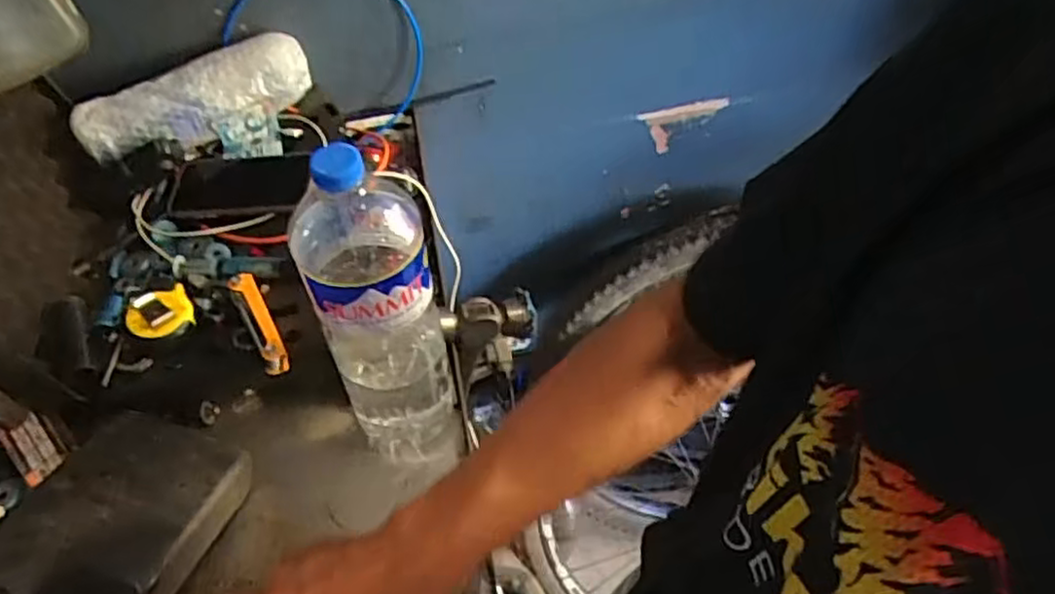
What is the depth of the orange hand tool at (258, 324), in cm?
65.2
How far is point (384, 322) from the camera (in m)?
0.495
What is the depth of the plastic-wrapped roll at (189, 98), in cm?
78.4
